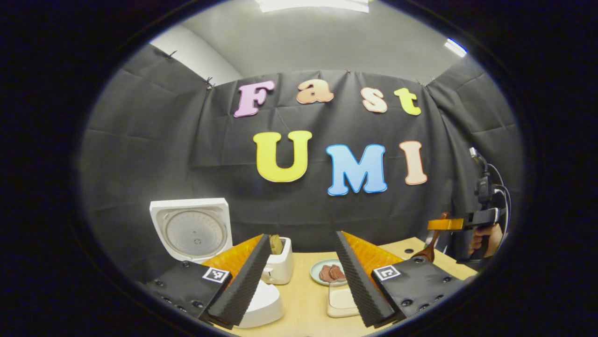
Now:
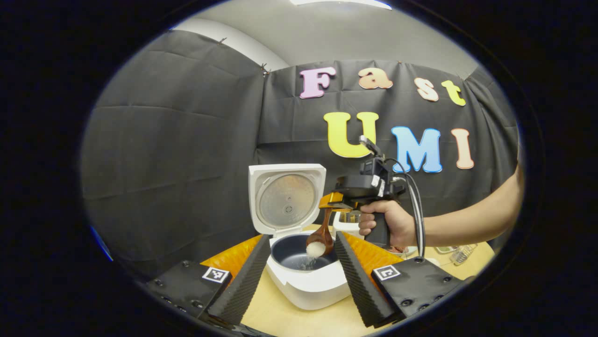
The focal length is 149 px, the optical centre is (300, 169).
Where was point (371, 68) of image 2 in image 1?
[313, 80]
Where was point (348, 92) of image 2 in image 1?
[283, 108]
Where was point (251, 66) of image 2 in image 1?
[194, 81]
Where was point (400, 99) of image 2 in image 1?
[341, 114]
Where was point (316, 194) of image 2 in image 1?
[223, 227]
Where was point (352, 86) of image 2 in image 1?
[289, 101]
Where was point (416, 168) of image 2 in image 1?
[356, 190]
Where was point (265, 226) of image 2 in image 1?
[181, 255]
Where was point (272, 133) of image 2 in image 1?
[204, 155]
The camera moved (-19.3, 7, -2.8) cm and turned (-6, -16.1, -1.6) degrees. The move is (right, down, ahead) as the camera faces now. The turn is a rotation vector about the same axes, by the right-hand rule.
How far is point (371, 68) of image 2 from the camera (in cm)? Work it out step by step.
Same point in image 1: (313, 80)
Lens distortion: too large to triangulate
Depth ≈ 78.2 cm
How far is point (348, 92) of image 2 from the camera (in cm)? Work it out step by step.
Same point in image 1: (283, 108)
Lens distortion: too large to triangulate
Depth ≈ 88.2 cm
